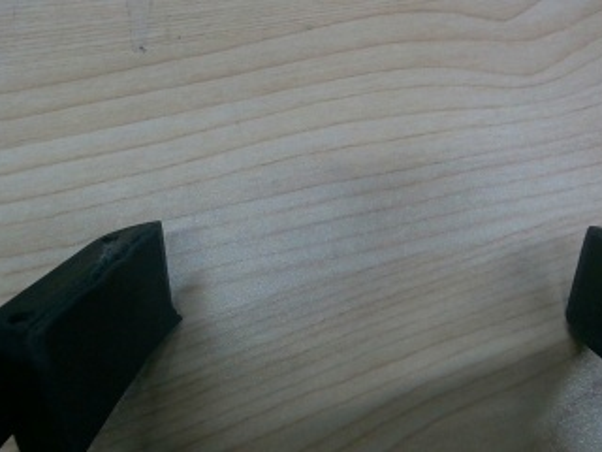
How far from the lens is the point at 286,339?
0.09 meters

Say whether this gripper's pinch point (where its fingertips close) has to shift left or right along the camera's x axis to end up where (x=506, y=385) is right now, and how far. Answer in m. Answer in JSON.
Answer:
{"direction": "right", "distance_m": 0.027}

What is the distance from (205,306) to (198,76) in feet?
0.24

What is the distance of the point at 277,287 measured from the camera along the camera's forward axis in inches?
3.92

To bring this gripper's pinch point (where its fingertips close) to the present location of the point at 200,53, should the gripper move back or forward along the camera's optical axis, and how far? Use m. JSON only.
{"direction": "forward", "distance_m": 0.021}

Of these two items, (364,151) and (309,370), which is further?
(364,151)

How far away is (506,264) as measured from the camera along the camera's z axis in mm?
98

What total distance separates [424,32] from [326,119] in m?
0.05

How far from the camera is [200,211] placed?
109 mm

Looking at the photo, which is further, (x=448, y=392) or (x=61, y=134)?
(x=61, y=134)

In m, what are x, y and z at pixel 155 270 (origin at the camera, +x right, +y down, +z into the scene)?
(-0.028, 0.009, 0.082)

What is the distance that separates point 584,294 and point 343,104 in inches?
3.14

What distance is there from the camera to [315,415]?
0.09 meters

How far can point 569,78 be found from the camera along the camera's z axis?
4.75 inches

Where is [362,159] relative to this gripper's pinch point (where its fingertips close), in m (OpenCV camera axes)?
(-0.001, -0.026, 0.000)

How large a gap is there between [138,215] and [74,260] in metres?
0.04

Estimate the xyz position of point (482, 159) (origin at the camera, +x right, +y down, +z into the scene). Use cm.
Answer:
(5.1, -1.9, 11.1)

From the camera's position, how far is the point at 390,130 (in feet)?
0.38

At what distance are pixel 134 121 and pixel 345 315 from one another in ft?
0.27

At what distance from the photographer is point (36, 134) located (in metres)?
0.12

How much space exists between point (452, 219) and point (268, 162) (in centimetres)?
5.2

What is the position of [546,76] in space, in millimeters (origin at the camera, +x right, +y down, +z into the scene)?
(77, -47, 121)

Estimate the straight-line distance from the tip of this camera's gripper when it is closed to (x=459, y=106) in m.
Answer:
0.05

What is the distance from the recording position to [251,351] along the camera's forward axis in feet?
0.31
